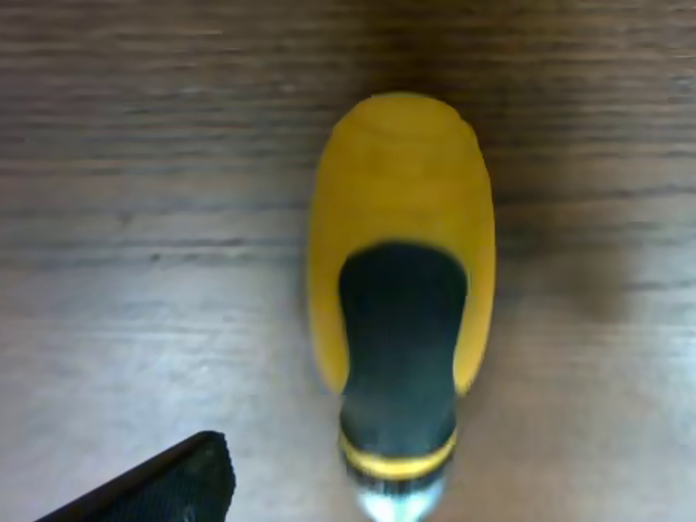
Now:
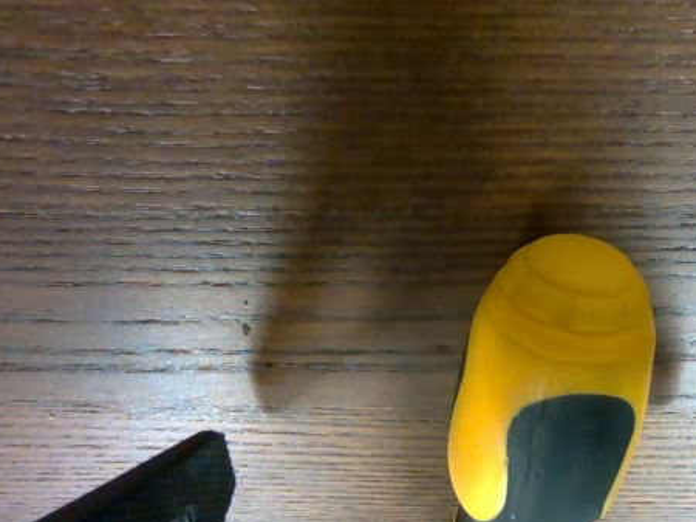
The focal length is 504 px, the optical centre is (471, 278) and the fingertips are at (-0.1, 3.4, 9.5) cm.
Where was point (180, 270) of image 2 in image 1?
[58, 157]
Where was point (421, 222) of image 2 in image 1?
[280, 100]
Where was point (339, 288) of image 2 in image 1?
[211, 175]
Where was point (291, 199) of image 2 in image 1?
[147, 75]
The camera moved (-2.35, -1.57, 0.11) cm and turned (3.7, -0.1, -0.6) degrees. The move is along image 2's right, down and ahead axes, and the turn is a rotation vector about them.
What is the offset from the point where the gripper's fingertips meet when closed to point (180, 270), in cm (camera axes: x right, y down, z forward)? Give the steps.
In image 1: (58, 157)
Lens distortion: small
Without the rotation = (58, 157) rotated by (-3.7, 0.1, 0.6) degrees = (66, 187)
Parallax in x = 66 - 180 = -114 px
Pixels from centre = 66 - 471 = -405 px
Depth = (focal length * move right - pixels from centre * move ahead) / parallax = (504 * (-2.35) - (-405) * 0.11) / (-114) = (-1184.4 - (-44.55)) / (-114) = -1139.85 / (-114) = 10.0 cm
Right of the camera = (x - centre x) * depth / focal length = (180 - 471) * 10.0 / 504 = -5.8 cm
Down from the camera = (y - centre y) * depth / focal length = (270 - 278) * 10.0 / 504 = -0.2 cm
From the fingertips = (right, down, depth) - fingertips = (-5.8, -0.2, 10.0) - (-0.1, 3.4, 9.5) = (-5.7, -3.6, 0.5) cm
Between the fingers? no
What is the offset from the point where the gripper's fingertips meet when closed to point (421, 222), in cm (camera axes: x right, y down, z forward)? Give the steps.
In image 1: (280, 100)
Lens distortion: small
Without the rotation = (280, 100) rotated by (-3.7, 0.1, 0.6) degrees = (287, 134)
Parallax in x = 287 - 421 = -134 px
Pixels from centre = 287 - 471 = -184 px
Depth = (focal length * move right - pixels from centre * move ahead) / parallax = (504 * (-2.35) - (-184) * 0.11) / (-134) = (-1184.4 - (-20.24)) / (-134) = -1164.16 / (-134) = 8.7 cm
Right of the camera = (x - centre x) * depth / focal length = (421 - 471) * 8.7 / 504 = -0.9 cm
Down from the camera = (y - centre y) * depth / focal length = (222 - 278) * 8.7 / 504 = -1.0 cm
From the fingertips = (right, down, depth) - fingertips = (-0.9, -1.0, 8.7) - (-0.1, 3.4, 9.5) = (-0.8, -4.4, -0.8) cm
Between the fingers? no
